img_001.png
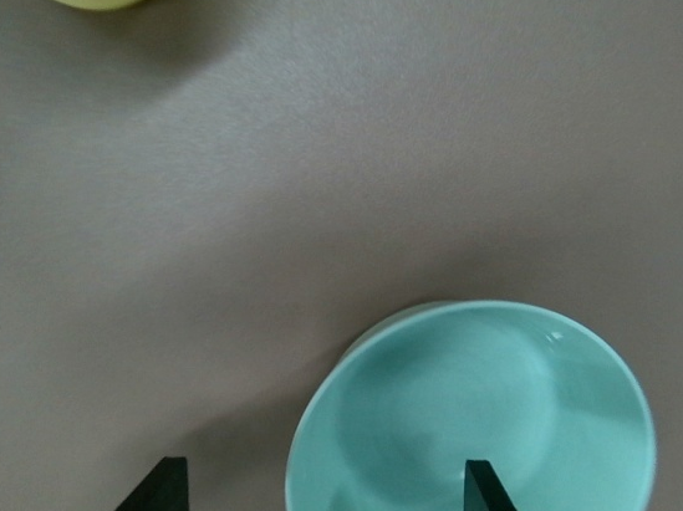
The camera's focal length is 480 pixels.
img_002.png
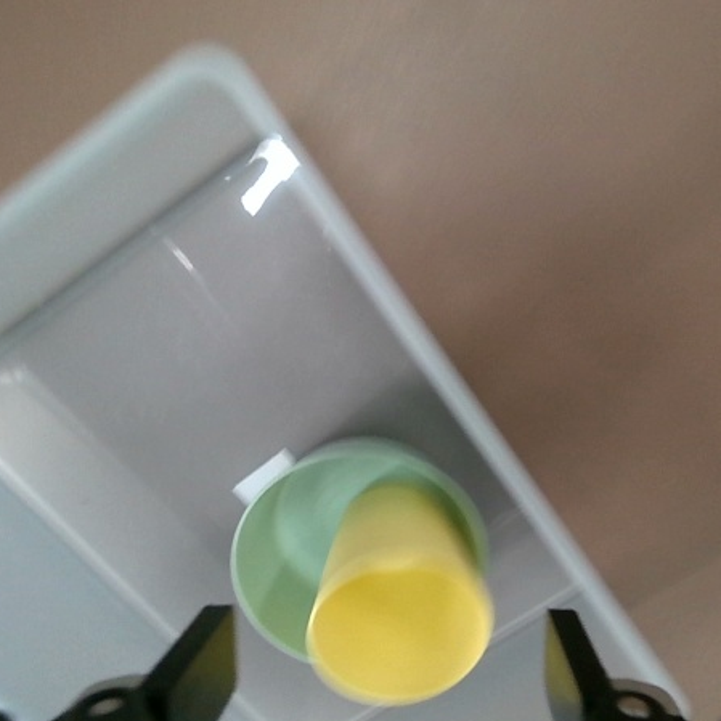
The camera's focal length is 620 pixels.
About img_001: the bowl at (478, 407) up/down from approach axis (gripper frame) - 0.4 inches up
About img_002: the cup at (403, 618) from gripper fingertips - 4.0 inches
